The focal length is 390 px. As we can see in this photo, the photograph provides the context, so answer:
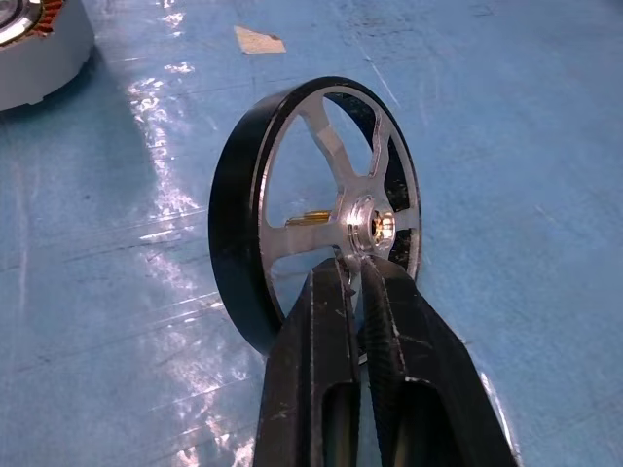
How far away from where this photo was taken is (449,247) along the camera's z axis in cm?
15.7

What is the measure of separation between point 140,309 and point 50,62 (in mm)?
117

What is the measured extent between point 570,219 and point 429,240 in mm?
68

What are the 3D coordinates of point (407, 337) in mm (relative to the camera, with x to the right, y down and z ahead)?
(18, 18, 67)

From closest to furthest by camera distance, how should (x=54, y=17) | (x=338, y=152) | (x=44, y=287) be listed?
(x=338, y=152) < (x=44, y=287) < (x=54, y=17)

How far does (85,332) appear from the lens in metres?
0.127

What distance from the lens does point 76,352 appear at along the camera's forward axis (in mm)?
124

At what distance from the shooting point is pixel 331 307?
7.6 cm

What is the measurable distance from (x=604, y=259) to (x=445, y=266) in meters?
0.071

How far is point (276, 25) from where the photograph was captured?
21.5 centimetres

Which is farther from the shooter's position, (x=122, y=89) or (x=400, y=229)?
(x=122, y=89)

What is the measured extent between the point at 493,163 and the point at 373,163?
85mm

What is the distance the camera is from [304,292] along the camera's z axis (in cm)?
8.5

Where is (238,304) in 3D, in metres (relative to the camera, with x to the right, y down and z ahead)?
(-0.016, 0.016, 0.091)

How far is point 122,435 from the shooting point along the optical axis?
115mm

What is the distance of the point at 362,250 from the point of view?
4.43 inches

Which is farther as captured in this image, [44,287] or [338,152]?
[44,287]

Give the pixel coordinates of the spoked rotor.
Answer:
(317, 209)
